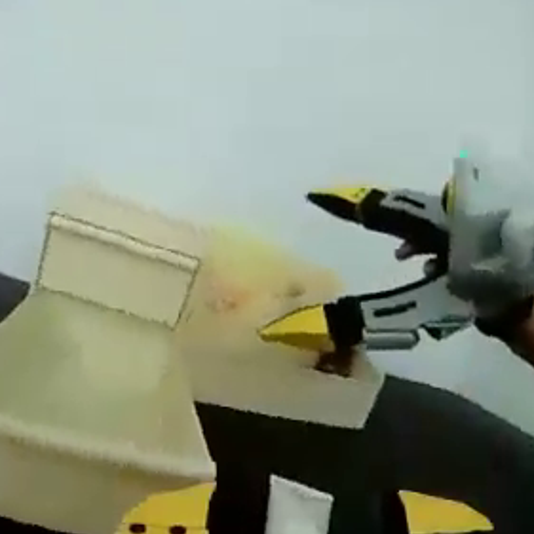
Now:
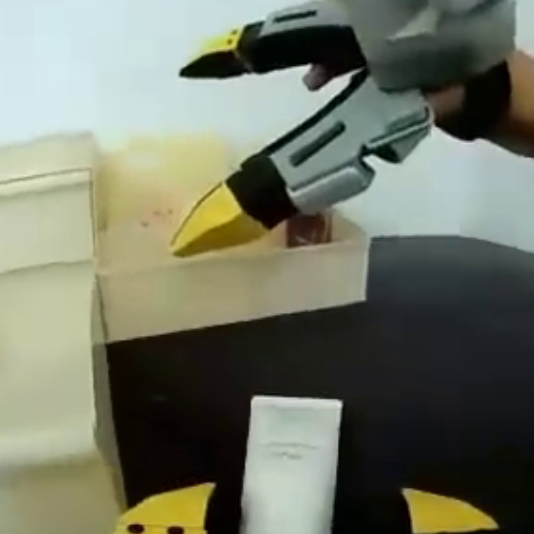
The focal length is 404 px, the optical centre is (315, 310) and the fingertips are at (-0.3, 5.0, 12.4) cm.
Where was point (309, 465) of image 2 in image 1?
[320, 522]
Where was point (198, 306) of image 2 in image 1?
[237, 391]
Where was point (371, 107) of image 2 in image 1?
[438, 298]
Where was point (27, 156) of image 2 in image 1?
[157, 227]
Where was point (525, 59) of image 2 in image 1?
out of view
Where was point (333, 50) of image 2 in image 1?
[425, 239]
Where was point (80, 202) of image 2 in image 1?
[182, 282]
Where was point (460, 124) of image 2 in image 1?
[489, 326]
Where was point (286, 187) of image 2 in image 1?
[363, 328]
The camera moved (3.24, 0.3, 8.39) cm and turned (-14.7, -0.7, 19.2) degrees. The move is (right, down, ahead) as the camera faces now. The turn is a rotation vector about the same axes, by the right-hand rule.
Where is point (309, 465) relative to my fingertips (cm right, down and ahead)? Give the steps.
Match in image 1: (320, 522)
Lens distortion: too large to triangulate
Estimated depth ≈ 11.9 cm
Right of the camera ≈ -0.2 cm
Down from the camera ≈ 4.8 cm
From the fingertips = (right, down, depth) - fingertips = (-0.2, 4.8, 11.9) - (-0.3, 5.0, 12.4) = (0.1, -0.2, -0.5) cm
Between the fingers? yes
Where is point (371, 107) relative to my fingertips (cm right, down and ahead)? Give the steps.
Match in image 1: (438, 298)
Lens distortion: too large to triangulate
Estimated depth ≈ 14.7 cm
Right of the camera ≈ 2.2 cm
Down from the camera ≈ -8.2 cm
From the fingertips = (right, down, depth) - fingertips = (2.2, -8.2, 14.7) - (-0.3, 5.0, 12.4) = (2.5, -13.2, 2.3) cm
Between the fingers? no
